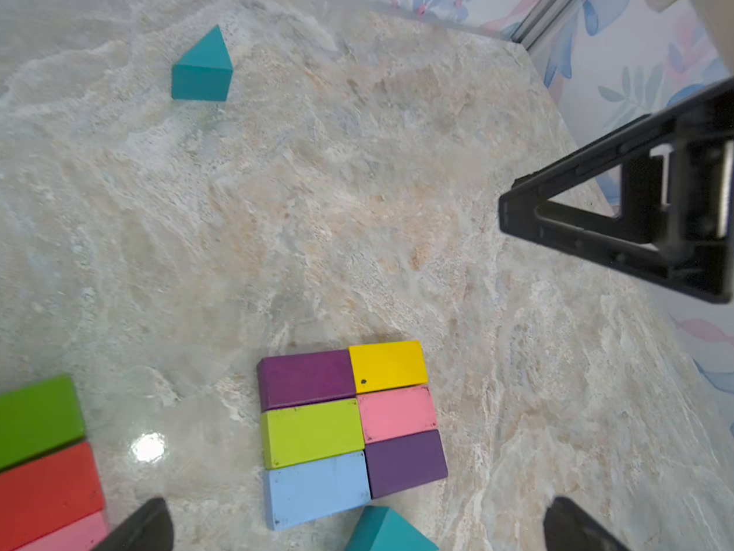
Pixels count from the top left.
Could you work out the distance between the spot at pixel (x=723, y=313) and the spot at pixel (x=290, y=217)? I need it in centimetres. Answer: Roughly 56.9 centimetres in a straight line.
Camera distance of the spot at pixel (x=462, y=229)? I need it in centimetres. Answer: Close to 38.9 centimetres.
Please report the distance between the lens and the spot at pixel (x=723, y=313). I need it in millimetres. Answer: 513 millimetres or so.
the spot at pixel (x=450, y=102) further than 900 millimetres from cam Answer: no
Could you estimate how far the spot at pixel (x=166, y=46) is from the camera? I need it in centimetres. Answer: It's about 30.6 centimetres away.
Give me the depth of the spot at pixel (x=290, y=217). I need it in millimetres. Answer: I'd estimate 299 millimetres.
